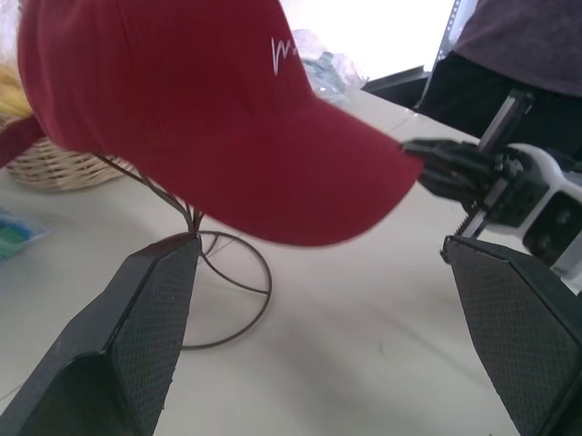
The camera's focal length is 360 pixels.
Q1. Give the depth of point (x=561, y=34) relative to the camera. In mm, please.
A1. 708mm

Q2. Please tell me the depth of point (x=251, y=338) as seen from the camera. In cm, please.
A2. 34.2cm

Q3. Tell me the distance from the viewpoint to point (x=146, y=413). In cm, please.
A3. 6.7cm

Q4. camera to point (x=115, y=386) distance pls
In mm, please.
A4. 58mm

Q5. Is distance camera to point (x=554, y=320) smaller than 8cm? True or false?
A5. true

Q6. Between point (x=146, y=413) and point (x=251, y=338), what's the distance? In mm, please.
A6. 286mm

